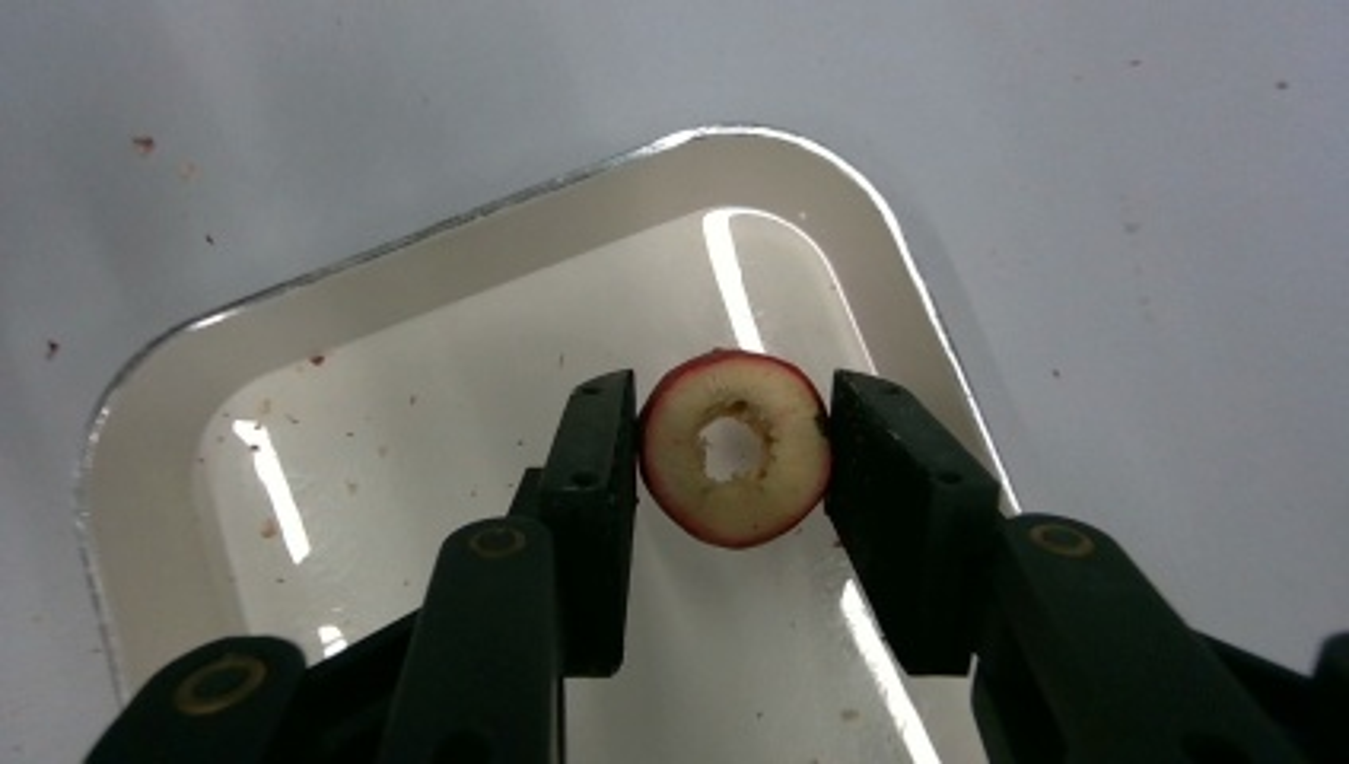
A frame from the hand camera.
> Of the two, the white tray and the cored red fruit, which is closest to the camera? Use a full sentence.
Depth-wise, of the white tray and the cored red fruit, the nearer is the cored red fruit.
> Planning a pinch grasp on the cored red fruit: how wide is it (mm)? Use a full sentence.
The width of the cored red fruit is 23 millimetres.
